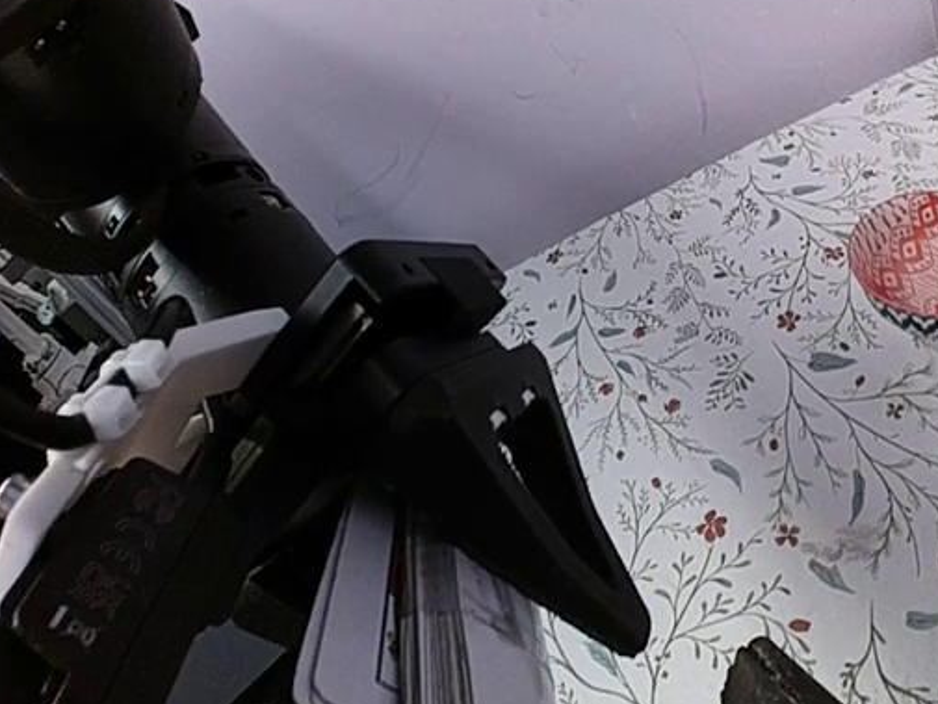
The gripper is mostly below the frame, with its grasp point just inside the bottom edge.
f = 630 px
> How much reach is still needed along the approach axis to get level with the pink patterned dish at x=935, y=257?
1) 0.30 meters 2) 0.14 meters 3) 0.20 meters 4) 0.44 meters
1
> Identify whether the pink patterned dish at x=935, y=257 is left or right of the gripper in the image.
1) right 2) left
1
